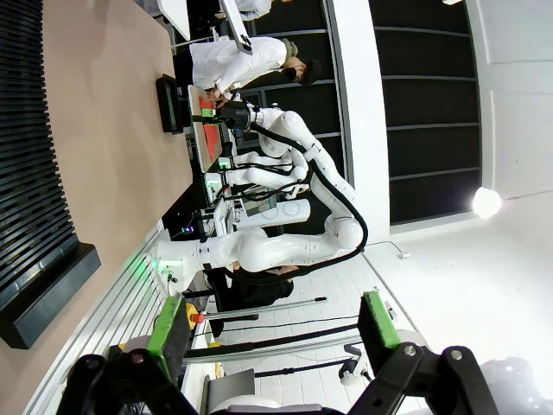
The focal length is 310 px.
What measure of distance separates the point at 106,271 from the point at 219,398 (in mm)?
870

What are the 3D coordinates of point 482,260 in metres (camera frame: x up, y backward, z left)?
(-0.767, -4.176, -3.271)

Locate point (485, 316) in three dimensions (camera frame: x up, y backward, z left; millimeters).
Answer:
(-1289, -3135, -2597)

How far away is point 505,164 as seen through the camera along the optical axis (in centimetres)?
469.6

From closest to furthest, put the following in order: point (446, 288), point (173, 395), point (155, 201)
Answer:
point (173, 395) → point (155, 201) → point (446, 288)

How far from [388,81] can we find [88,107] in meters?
5.312

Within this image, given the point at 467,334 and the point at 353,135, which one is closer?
the point at 467,334

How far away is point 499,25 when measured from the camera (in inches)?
145.38

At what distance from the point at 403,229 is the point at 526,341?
3331 mm

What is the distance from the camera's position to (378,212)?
5333 mm

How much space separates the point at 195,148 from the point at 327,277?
3.349 meters

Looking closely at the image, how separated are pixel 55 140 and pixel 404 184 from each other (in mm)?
5786

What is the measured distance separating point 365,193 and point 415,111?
5.786ft

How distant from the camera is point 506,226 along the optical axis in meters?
4.904

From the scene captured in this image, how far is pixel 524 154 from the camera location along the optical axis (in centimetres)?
410.1

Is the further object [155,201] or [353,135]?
[353,135]

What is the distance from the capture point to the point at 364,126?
4838 millimetres

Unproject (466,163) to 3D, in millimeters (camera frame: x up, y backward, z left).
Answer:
(962, -5399, -3783)

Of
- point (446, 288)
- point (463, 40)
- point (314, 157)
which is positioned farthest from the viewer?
point (463, 40)

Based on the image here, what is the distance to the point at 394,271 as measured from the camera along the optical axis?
454.7 centimetres

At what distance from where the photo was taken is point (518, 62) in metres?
3.611

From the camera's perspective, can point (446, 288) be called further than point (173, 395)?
Yes

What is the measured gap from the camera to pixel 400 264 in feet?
15.335
